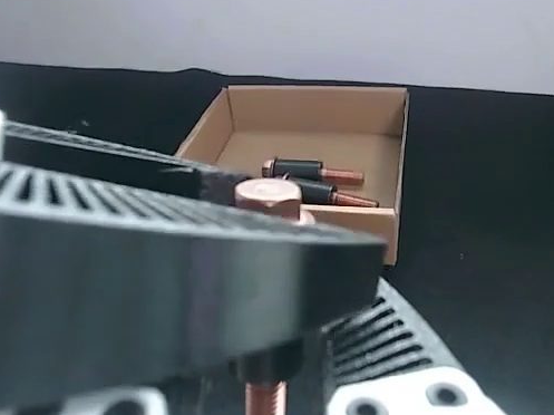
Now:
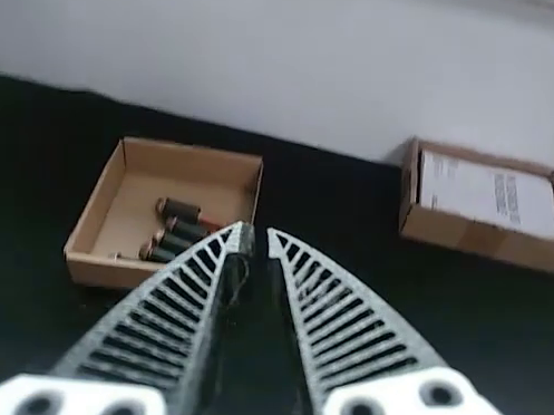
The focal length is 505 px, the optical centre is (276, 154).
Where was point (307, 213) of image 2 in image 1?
[482, 159]
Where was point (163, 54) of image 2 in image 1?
[271, 2]
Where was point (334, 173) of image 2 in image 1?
[514, 113]
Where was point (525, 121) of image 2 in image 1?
out of view
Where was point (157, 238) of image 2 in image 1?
hidden
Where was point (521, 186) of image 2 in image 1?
out of view
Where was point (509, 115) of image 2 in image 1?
out of view
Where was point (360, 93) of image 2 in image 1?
out of view
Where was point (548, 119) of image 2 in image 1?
out of view
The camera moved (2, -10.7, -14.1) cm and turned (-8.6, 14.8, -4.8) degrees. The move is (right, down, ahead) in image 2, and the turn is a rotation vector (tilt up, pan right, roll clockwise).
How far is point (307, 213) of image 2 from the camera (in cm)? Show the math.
Same point in image 1: (482, 159)
Lens distortion: small
Without the rotation = (482, 159) rotated by (8.6, -14.8, 4.8) degrees = (344, 96)
Disparity in y = 96 - 213 = -117 px
Pixels from centre = 96 - 154 = -58 px
Depth = (focal length * move down - pixels from centre * move ahead) / disparity = (505 * (-10.7) - (-58) * (-14.1)) / (-117) = (-5403.5 - 817.8) / (-117) = -6221.3 / (-117) = 53.2 cm
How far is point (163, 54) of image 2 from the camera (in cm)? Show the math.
Same point in image 1: (271, 2)
Lens distortion: small
Without the rotation = (271, 2) rotated by (8.6, -14.8, 4.8) degrees = (150, -98)
Disparity in y = -98 - 54 = -152 px
Pixels from centre = -98 - 154 = -252 px
Depth = (focal length * move down - pixels from centre * move ahead) / disparity = (505 * (-10.7) - (-252) * (-14.1)) / (-152) = (-5403.5 - 3553.2) / (-152) = -8956.7 / (-152) = 58.9 cm
